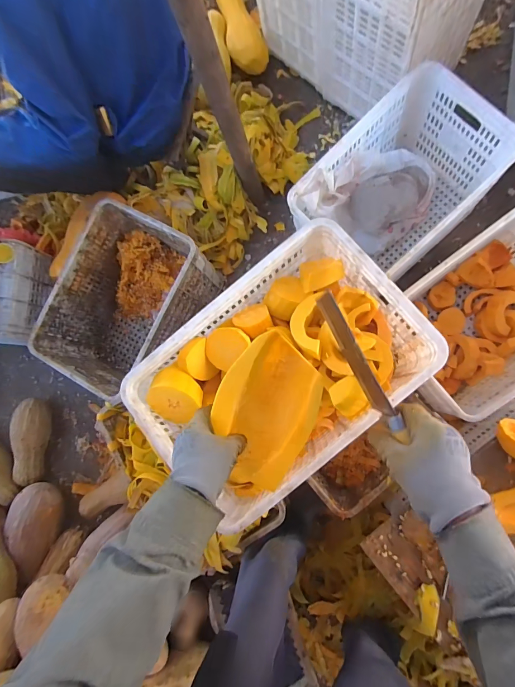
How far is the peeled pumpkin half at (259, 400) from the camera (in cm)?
47.2
